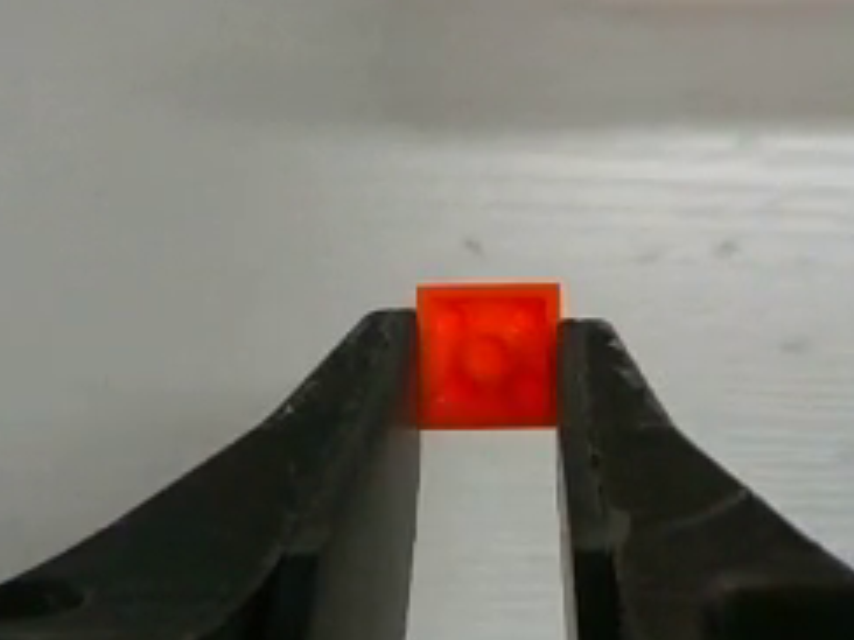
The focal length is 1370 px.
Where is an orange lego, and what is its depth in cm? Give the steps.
Position in the image: (481, 333)
Endpoints: (490, 285), (490, 428)
Size in pixels = 428 - 285 = 143 px
Real size ~ 1.5 cm
Depth = focal length * real size / size in pixels = 1370 * 1.5 / 143 = 14.4 cm
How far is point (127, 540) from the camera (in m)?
0.086
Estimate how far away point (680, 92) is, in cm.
23.7
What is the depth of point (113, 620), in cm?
7.0
